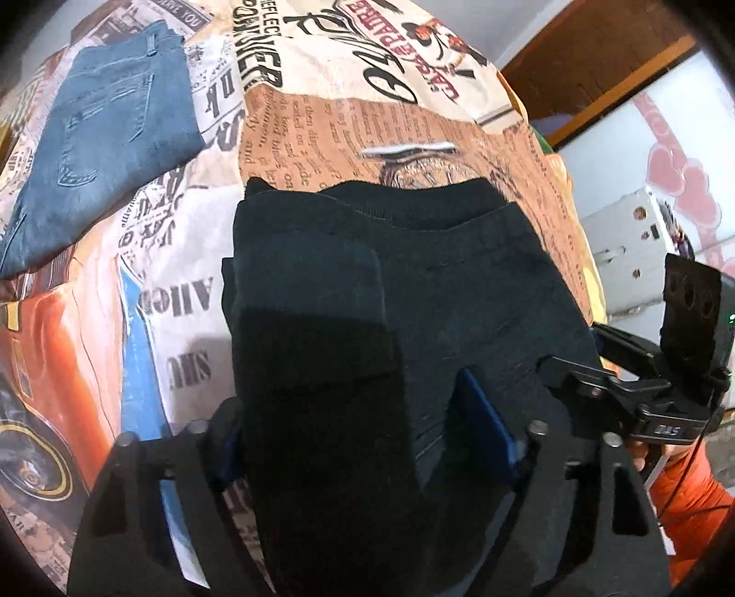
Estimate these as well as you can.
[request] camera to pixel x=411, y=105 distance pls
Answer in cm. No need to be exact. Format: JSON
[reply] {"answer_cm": 24}
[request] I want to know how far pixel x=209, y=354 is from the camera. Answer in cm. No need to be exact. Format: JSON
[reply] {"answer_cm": 11}
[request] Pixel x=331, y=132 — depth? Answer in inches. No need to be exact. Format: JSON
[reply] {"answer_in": 8}
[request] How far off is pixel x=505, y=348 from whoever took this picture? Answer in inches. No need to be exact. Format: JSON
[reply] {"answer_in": 6}
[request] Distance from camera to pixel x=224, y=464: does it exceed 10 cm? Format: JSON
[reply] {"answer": false}
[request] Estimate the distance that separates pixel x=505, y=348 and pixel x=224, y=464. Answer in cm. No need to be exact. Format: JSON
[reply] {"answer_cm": 14}
